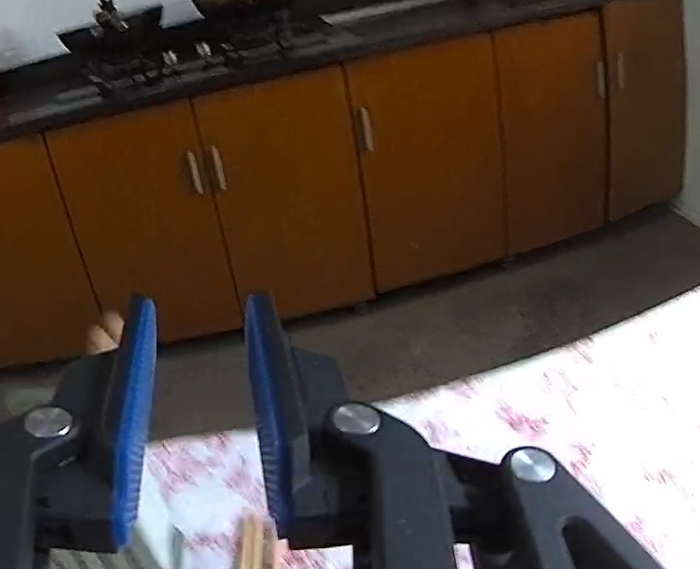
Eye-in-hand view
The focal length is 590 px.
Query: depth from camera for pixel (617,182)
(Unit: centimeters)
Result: approximately 172.0cm
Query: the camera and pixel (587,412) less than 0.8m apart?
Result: yes
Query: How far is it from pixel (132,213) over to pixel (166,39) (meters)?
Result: approximately 0.559m
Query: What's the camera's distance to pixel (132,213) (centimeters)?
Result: approximately 139.3cm
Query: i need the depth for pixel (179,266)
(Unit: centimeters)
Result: approximately 149.9cm
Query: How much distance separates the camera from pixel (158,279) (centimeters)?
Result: approximately 150.2cm
